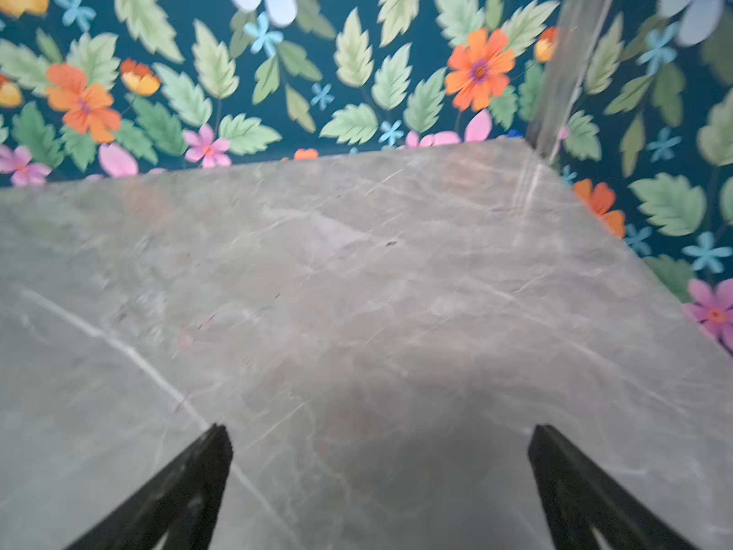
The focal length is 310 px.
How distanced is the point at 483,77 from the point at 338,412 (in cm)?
41.5

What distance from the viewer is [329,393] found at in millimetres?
203

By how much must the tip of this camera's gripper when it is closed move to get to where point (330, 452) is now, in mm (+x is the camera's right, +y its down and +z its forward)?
(-23, 48, 85)

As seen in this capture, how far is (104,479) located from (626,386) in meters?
0.315

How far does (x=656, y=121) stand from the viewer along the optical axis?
284mm

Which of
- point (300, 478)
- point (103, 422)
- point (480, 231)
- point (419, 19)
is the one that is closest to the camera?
point (300, 478)

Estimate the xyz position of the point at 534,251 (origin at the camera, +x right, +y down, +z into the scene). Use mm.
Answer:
(152, -20, 272)

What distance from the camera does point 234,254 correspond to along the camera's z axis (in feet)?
0.978

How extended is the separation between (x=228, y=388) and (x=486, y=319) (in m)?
0.187

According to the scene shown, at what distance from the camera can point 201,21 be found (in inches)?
13.43

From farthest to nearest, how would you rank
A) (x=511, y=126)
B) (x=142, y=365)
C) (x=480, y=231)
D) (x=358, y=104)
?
1. (x=511, y=126)
2. (x=358, y=104)
3. (x=480, y=231)
4. (x=142, y=365)

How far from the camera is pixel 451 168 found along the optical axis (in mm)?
371

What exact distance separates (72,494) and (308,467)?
0.129 meters

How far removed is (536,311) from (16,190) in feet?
2.016

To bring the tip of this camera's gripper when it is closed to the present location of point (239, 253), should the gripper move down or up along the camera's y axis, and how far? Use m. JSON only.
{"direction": "up", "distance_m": 0.068}

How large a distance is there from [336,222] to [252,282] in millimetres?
101

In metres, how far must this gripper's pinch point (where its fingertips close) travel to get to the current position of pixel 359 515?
0.094

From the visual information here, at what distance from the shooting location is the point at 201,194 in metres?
0.374

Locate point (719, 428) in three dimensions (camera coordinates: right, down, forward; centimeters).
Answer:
(20.4, 8.3, 17.2)

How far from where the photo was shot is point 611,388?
19.1 cm

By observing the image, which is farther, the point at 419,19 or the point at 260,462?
the point at 419,19

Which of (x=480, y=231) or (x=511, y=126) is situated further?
(x=511, y=126)

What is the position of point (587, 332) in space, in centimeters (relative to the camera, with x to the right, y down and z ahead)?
(15.9, 3.8, 21.7)

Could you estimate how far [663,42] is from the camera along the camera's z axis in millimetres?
268

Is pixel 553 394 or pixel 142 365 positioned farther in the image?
pixel 142 365

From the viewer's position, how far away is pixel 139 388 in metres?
0.216

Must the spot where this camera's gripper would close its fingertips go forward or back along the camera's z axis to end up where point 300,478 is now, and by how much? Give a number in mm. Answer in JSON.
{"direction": "forward", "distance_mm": 78}
